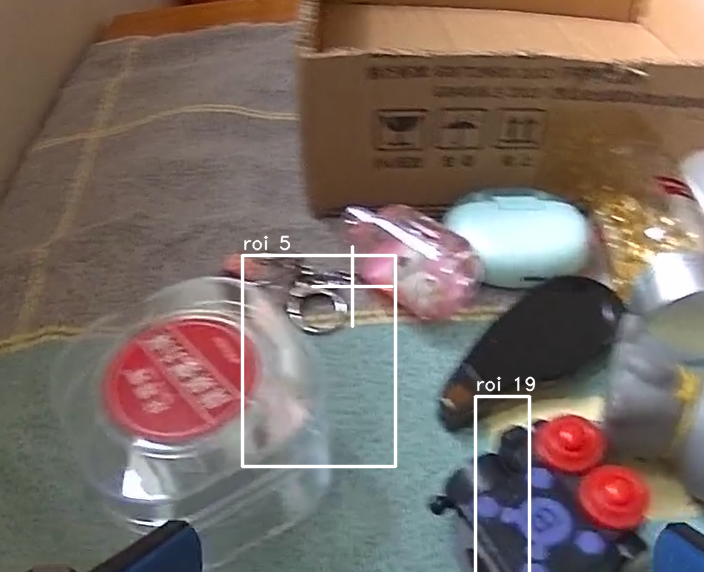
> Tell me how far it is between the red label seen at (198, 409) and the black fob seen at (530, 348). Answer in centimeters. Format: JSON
{"estimate_cm": 11.5}
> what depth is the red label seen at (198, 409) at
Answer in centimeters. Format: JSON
{"estimate_cm": 17.9}
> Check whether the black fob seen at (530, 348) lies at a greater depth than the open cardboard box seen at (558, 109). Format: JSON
{"estimate": false}
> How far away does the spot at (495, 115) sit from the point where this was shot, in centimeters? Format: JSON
{"estimate_cm": 26.8}
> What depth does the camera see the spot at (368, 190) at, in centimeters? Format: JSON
{"estimate_cm": 29.0}
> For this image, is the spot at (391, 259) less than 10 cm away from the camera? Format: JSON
{"estimate": false}
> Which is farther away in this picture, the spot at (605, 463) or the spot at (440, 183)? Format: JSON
{"estimate": "spot at (440, 183)"}
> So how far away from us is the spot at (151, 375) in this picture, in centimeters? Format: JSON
{"estimate_cm": 18.7}
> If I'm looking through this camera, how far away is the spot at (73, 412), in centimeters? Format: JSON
{"estimate_cm": 17.8}
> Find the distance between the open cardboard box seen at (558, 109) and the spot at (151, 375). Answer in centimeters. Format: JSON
{"estimate_cm": 18.6}
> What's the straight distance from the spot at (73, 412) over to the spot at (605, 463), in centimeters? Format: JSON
{"estimate_cm": 15.4}
